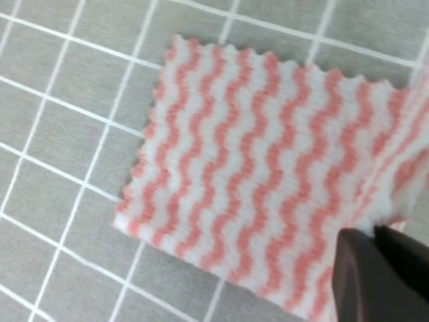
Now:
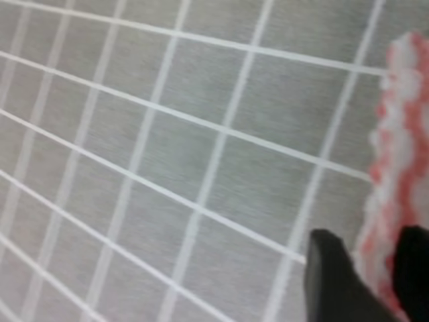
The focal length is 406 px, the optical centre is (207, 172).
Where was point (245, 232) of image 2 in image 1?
[62, 174]
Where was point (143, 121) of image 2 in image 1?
out of view
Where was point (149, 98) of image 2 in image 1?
out of view
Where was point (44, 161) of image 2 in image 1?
out of view
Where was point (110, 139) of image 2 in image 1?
out of view
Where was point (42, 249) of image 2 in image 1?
out of view
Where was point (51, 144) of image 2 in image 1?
out of view
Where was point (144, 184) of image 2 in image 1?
out of view
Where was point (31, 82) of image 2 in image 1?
out of view
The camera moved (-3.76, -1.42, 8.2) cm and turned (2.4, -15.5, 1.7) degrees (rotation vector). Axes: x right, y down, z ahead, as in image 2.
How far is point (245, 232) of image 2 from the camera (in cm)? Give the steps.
Same point in image 1: (62, 174)
Lens distortion: small
Without the rotation = (62, 174) rotated by (-2.4, 15.5, -1.7) degrees = (178, 193)
Shift in x = 178 − 245 = -67 px
Pixels from centre = 178 − 207 = -29 px
Depth = (focal length × move right − pixels from centre × move ahead) ÷ shift = (406 × (-3.76) − (-29) × 8.2) ÷ (-67) = (-1526.56 − (-237.8)) ÷ (-67) = -1288.76 ÷ (-67) = 19.2 cm
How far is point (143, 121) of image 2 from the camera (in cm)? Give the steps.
Same point in image 1: out of view, so can't triangulate
Depth by eye ≈ 24.1 cm
